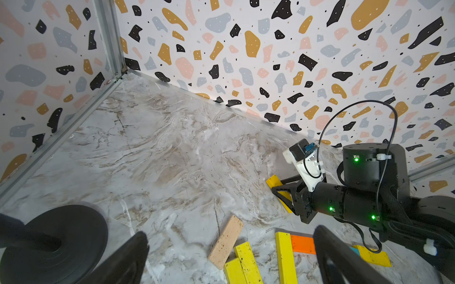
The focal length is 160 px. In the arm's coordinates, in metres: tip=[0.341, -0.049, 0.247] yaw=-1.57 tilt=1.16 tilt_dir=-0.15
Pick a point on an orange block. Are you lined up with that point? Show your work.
Orange block: pixel (302, 243)
Where the gripper would land if it went straight down: (181, 266)
Error right in the picture ~ 0.249 m
Error up in the picture ~ 0.041 m
Picture right, in the arm's axes = (cos(yaw), sin(yaw)) = (cos(-1.57), sin(-1.57)) = (0.001, -1.000)
Picture up, in the arm's axes = (-sin(yaw), cos(yaw)) = (1.000, 0.001)
Move = error right * picture right + error up * picture up = 0.249 * (0.001, -1.000) + 0.041 * (1.000, 0.001) = (0.041, -0.249) m
New position = tip + move = (0.341, -0.049) + (0.041, -0.249) = (0.382, -0.298) m
Length of the move = sqrt(0.041**2 + (-0.249)**2) = 0.252 m
Lined up (within 0.02 m)? 0.252 >= 0.02, so no
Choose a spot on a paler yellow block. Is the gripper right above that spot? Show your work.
Paler yellow block: pixel (233, 267)
Where the gripper would land if it went straight down: (181, 266)
Error right in the picture ~ 0.090 m
Error up in the picture ~ -0.001 m
Picture right, in the arm's axes = (cos(yaw), sin(yaw)) = (cos(-1.57), sin(-1.57)) = (0.001, -1.000)
Picture up, in the arm's axes = (-sin(yaw), cos(yaw)) = (1.000, 0.001)
Move = error right * picture right + error up * picture up = 0.090 * (0.001, -1.000) + (-0.001) * (1.000, 0.001) = (-0.001, -0.090) m
New position = tip + move = (0.341, -0.049) + (-0.001, -0.090) = (0.340, -0.139) m
Length of the move = sqrt((-0.001)**2 + (-0.090)**2) = 0.090 m
Lined up (within 0.02 m)? 0.090 >= 0.02, so no
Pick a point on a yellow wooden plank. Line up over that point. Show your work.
Yellow wooden plank: pixel (285, 253)
Where the gripper would land if it went straight down: (181, 266)
Error right in the picture ~ 0.201 m
Error up in the picture ~ 0.022 m
Picture right, in the arm's axes = (cos(yaw), sin(yaw)) = (cos(-1.57), sin(-1.57)) = (0.001, -1.000)
Picture up, in the arm's axes = (-sin(yaw), cos(yaw)) = (1.000, 0.001)
Move = error right * picture right + error up * picture up = 0.201 * (0.001, -1.000) + 0.022 * (1.000, 0.001) = (0.022, -0.201) m
New position = tip + move = (0.341, -0.049) + (0.022, -0.201) = (0.363, -0.250) m
Length of the move = sqrt(0.022**2 + (-0.201)**2) = 0.202 m
Lined up to begin with (within 0.02 m)? 0.202 >= 0.02, so no
